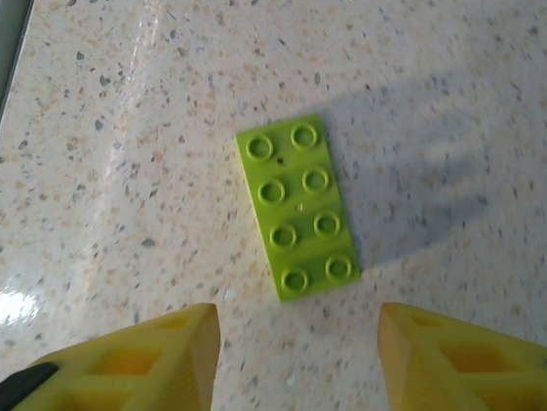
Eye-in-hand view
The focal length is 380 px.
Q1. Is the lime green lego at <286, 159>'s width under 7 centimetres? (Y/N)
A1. Y.

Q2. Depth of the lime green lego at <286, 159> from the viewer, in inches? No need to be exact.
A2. 5 inches.

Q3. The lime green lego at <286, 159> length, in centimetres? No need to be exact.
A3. 6 centimetres.

